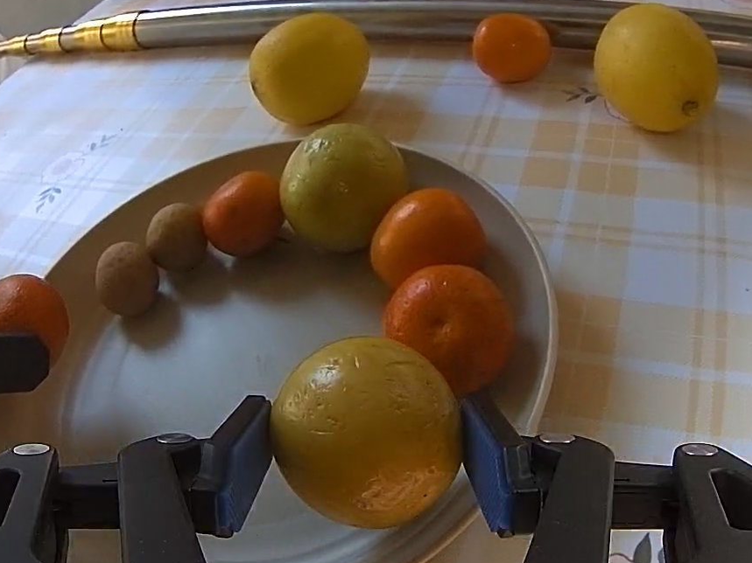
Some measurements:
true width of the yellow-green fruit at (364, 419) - 3.7 cm
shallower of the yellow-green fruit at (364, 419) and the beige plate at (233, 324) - the yellow-green fruit
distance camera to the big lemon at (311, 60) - 30.1 cm
